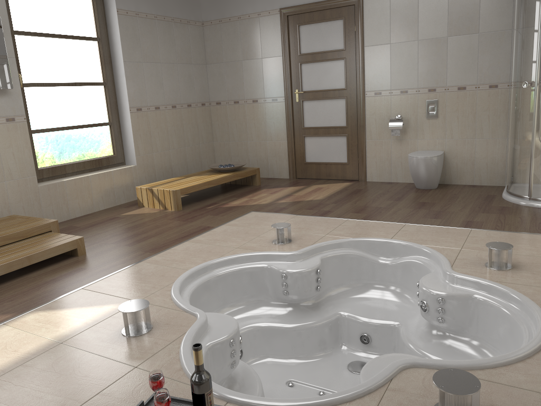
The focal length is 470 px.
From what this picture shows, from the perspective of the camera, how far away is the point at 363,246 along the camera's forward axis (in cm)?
347

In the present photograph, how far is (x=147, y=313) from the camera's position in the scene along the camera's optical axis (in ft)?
7.61

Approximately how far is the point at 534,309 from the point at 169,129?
473 cm

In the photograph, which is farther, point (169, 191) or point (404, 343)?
point (169, 191)

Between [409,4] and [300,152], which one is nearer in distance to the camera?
[409,4]

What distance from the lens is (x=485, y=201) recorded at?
4376 mm

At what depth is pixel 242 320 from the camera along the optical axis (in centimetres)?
321

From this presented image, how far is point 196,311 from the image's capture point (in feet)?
8.07

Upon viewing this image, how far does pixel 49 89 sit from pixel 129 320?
3350 millimetres

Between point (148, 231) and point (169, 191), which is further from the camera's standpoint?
point (169, 191)

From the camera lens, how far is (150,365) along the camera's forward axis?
6.62 feet

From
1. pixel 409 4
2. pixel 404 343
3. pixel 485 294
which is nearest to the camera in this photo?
pixel 485 294

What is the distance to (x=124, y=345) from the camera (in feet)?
7.19

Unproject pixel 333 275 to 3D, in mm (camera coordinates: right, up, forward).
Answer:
(458, -532, 3429)

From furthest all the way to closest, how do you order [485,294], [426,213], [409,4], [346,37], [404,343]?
[346,37] > [409,4] > [426,213] > [404,343] > [485,294]

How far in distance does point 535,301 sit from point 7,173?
165 inches

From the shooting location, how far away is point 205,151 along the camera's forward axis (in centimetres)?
661

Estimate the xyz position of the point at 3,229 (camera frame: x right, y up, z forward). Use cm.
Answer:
(-208, -20, 365)

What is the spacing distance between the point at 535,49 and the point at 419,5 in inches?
59.4

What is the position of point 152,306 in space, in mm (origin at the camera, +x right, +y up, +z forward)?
(-652, -573, 2599)

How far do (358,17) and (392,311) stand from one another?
3544 millimetres

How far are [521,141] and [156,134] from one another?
399 cm

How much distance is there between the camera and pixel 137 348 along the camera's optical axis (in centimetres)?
216
